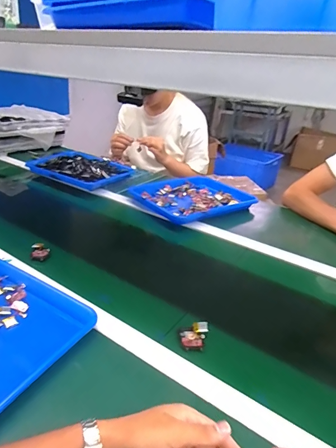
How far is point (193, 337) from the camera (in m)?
0.530
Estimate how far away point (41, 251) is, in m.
0.722
